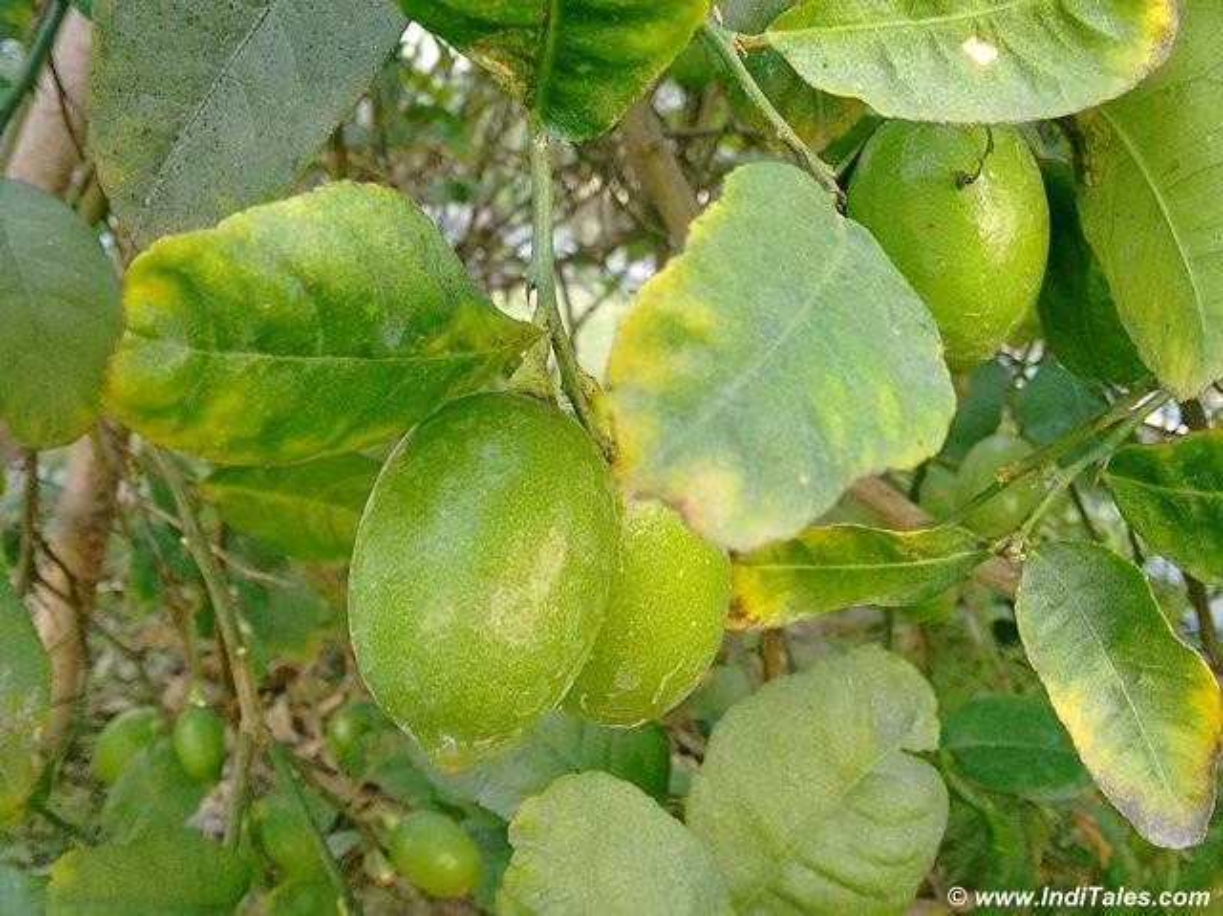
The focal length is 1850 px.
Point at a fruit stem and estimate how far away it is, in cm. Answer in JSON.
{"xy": [547, 280], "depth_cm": 31.4}
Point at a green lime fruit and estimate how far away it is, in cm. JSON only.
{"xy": [482, 574], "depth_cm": 29.5}
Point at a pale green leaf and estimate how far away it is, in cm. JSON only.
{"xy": [302, 329], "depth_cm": 28.2}
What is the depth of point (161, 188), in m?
0.370
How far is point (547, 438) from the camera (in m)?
0.309
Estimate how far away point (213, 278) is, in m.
0.272
